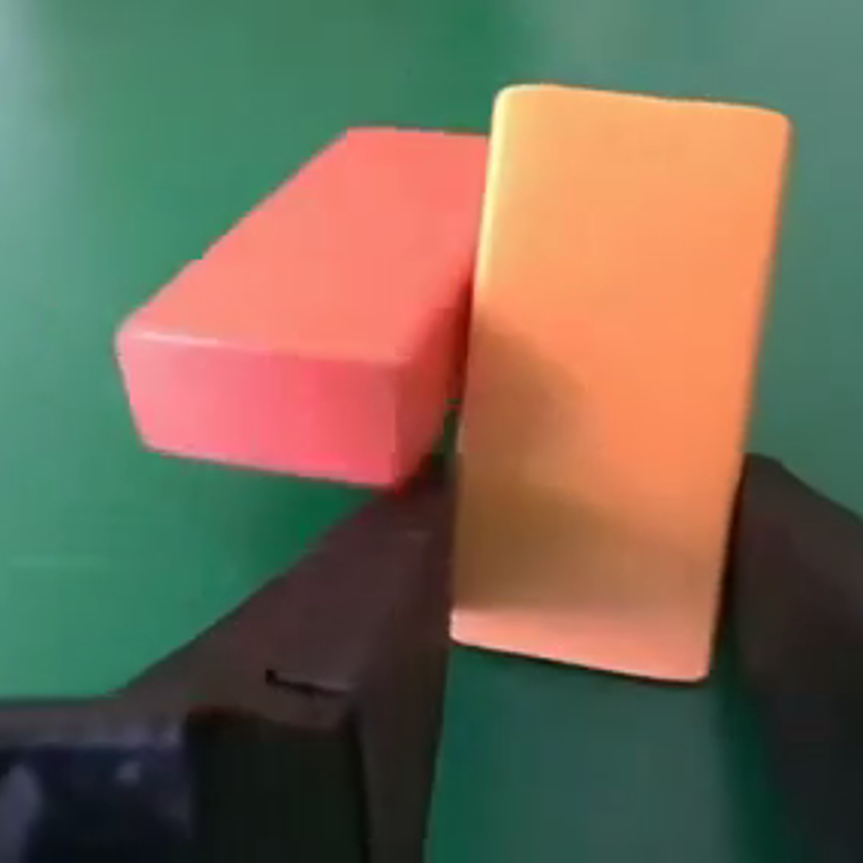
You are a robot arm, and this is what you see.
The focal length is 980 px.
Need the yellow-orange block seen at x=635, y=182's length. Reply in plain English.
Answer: The length of the yellow-orange block seen at x=635, y=182 is about 5.7 cm.
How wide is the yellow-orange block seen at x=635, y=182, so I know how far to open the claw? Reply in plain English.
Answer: From the image, the width of the yellow-orange block seen at x=635, y=182 is estimated at 2.8 cm.
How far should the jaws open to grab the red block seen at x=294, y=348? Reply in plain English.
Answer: To grasp the red block seen at x=294, y=348, the gripper must open about 2.8 cm.
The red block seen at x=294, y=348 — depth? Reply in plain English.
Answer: The red block seen at x=294, y=348 has a depth from the camera of 8.6 cm.
